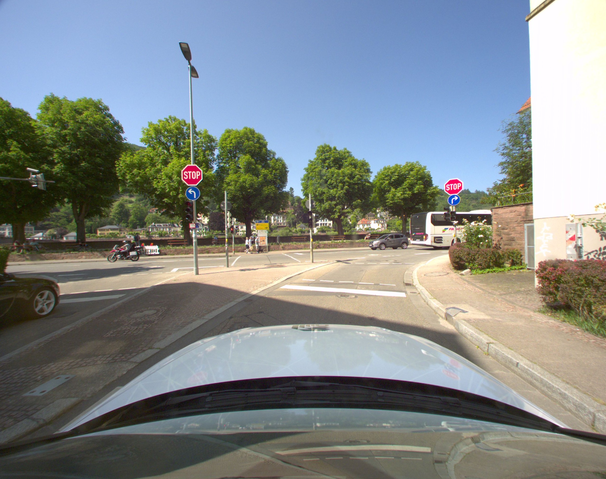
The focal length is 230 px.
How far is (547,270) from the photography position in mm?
3980

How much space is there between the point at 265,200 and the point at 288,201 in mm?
3146

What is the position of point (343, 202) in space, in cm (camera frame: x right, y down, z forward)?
(533, -517, 3311)

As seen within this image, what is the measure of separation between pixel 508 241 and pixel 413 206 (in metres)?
33.3

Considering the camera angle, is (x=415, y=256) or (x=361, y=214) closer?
(x=415, y=256)

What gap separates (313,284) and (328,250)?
17390 mm

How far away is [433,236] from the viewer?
20497mm

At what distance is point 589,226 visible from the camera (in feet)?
15.0

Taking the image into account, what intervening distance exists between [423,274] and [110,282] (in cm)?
1289

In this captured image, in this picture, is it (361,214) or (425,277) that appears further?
(361,214)

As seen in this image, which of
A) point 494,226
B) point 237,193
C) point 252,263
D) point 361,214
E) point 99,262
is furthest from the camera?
point 361,214

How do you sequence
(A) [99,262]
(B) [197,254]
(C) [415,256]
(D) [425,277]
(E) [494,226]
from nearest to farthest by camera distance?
(D) [425,277], (E) [494,226], (C) [415,256], (A) [99,262], (B) [197,254]

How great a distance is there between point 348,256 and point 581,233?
13.1 metres

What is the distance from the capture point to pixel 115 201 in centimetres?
3055

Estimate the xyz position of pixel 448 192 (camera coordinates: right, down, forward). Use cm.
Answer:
(802, -258, 1290)

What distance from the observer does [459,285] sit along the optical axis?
644 centimetres

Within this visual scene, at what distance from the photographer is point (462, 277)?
25.1 feet

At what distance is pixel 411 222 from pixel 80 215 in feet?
119

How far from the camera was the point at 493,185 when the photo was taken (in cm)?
1245

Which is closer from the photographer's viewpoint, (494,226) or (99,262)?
(494,226)

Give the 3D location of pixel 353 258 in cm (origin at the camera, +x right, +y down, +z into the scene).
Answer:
(328, 143, 1605)

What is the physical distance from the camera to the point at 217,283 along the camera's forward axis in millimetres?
7658

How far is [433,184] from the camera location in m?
37.4
